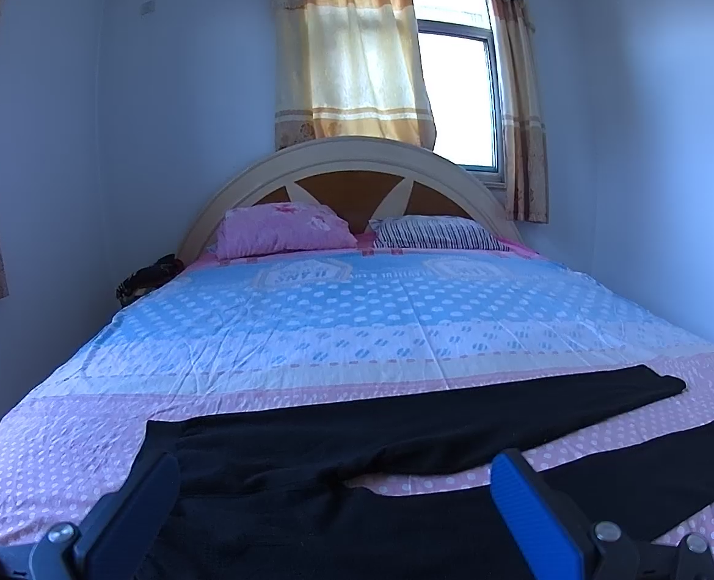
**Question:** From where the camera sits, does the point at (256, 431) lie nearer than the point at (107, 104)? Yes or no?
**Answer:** yes

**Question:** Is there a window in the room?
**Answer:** Yes, there is.

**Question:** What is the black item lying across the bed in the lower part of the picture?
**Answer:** It is a pair of black pants.

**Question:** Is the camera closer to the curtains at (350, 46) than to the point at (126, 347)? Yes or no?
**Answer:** no

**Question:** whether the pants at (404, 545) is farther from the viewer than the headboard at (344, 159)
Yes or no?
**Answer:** no

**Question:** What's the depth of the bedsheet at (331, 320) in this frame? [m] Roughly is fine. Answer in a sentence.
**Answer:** It's 0.81 m away.

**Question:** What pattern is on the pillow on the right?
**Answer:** Stripes

